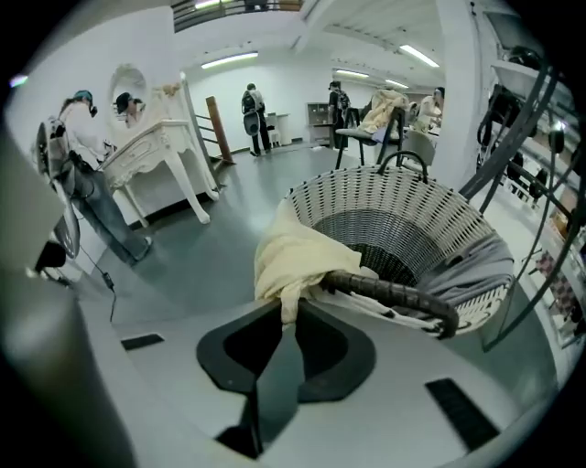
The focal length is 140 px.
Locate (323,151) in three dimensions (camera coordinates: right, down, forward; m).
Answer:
(0.563, -1.437, 2.286)

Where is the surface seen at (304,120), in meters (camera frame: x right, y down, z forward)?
(0.322, -3.001, 3.183)

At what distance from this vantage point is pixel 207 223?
0.993m

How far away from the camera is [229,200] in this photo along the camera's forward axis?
122.6cm

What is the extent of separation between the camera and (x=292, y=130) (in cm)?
330.8

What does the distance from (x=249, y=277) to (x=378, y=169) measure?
0.654 m

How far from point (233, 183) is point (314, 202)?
1530 millimetres

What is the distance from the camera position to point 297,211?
1.085 feet

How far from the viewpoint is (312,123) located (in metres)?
3.247

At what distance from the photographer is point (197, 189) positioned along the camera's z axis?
46.42 inches

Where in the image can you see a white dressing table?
[168, 151]

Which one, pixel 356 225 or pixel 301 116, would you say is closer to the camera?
pixel 356 225

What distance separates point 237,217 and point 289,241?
3.120ft

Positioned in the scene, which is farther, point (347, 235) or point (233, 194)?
point (233, 194)

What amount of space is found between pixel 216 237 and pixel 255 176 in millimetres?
1033

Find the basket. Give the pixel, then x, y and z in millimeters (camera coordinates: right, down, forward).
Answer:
(393,206), at (315, -76, 376)

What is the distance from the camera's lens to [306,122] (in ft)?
10.553

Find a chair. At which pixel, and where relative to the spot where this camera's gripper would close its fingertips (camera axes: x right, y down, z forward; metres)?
[358, 132], offset (0.453, -0.714, 0.668)

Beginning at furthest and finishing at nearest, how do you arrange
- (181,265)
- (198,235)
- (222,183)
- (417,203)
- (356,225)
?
(222,183)
(198,235)
(181,265)
(356,225)
(417,203)

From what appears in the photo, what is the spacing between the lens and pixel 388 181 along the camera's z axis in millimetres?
344

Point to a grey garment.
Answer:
(475, 270)
